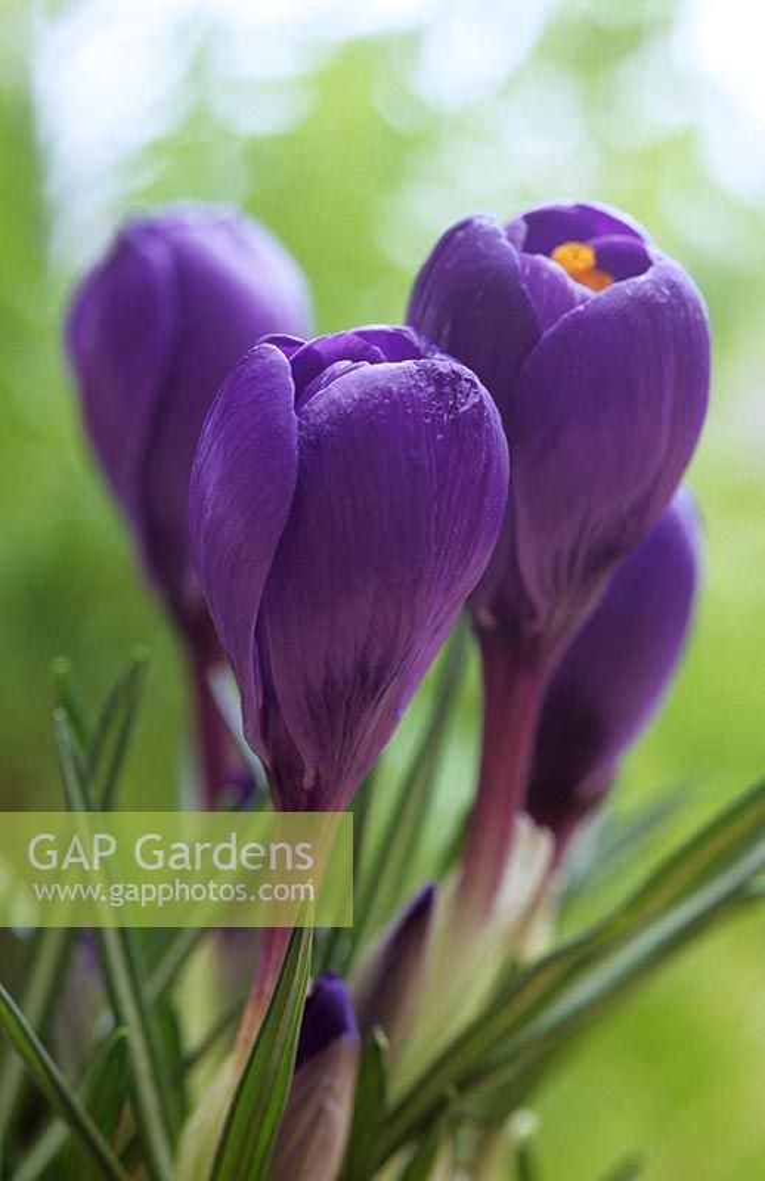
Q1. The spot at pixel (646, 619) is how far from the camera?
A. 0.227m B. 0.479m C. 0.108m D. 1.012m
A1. A

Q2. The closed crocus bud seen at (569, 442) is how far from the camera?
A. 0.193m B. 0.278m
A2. A

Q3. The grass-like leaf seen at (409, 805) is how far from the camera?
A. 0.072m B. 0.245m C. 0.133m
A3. B

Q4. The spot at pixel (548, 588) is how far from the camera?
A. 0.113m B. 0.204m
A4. B

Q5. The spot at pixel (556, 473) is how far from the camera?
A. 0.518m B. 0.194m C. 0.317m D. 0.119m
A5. B

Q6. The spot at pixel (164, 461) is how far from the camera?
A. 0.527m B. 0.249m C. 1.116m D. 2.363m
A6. B

